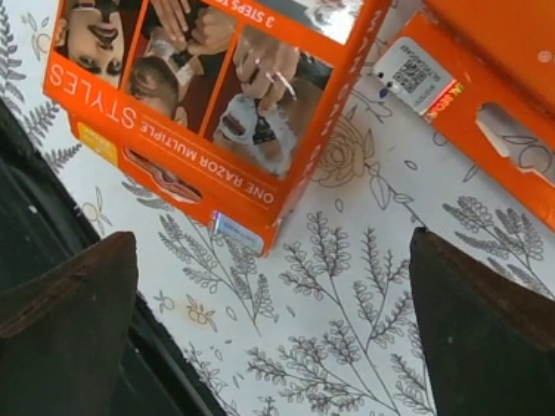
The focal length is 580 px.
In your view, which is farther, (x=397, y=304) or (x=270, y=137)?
(x=397, y=304)

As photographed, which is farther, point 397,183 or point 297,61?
point 397,183

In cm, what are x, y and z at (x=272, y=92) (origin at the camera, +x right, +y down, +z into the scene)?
(-0.1, -3.4, 17.0)

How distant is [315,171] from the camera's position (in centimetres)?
20.3

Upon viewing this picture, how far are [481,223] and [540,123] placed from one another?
0.146 feet

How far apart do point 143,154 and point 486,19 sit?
117 mm

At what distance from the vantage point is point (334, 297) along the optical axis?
0.720 ft

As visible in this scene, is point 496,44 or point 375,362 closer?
point 496,44

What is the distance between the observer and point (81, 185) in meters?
0.25

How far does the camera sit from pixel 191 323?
0.25m

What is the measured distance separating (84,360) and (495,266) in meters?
0.13

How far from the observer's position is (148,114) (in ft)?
0.62

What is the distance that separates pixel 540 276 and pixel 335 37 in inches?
3.96

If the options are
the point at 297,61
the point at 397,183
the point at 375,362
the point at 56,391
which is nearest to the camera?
the point at 56,391

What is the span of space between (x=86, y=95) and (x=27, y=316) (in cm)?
12.4

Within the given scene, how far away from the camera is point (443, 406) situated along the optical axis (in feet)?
0.41

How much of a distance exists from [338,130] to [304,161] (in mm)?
24

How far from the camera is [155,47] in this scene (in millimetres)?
180

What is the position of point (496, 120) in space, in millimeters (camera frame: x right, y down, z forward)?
(60, -24, 157)

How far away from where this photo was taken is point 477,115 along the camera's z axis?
15.8cm

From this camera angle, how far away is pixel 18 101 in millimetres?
245

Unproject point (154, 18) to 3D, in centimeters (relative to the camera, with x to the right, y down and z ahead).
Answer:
(-3.8, -5.9, 17.6)

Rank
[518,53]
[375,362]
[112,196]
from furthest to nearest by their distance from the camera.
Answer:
[112,196] → [375,362] → [518,53]
